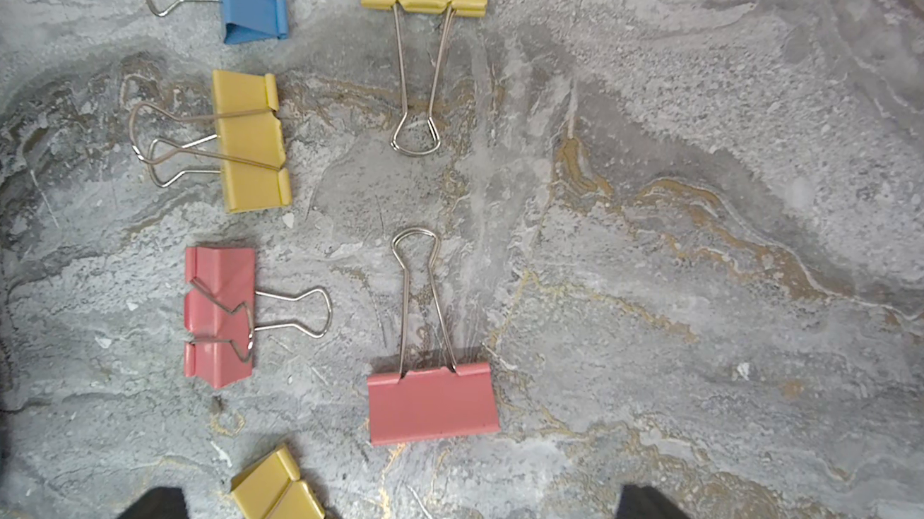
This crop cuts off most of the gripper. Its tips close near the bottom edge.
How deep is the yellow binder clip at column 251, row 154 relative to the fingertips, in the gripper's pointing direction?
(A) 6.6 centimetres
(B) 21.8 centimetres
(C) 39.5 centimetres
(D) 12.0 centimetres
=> D
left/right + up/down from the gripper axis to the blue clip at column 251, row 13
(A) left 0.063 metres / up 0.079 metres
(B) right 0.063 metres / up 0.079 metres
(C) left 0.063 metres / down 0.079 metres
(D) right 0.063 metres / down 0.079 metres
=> A
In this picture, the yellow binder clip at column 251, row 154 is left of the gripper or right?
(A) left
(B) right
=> A
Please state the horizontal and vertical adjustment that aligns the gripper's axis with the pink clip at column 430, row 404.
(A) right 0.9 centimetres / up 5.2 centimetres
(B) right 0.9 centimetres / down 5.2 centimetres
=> B
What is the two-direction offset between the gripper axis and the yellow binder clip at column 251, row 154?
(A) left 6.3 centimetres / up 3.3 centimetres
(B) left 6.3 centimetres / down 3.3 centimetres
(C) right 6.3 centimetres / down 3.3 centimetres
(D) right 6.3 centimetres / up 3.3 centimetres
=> A
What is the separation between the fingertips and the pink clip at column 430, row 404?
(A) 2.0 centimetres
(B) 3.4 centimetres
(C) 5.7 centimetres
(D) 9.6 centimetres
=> D
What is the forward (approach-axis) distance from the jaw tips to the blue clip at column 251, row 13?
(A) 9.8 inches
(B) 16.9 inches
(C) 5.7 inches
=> C
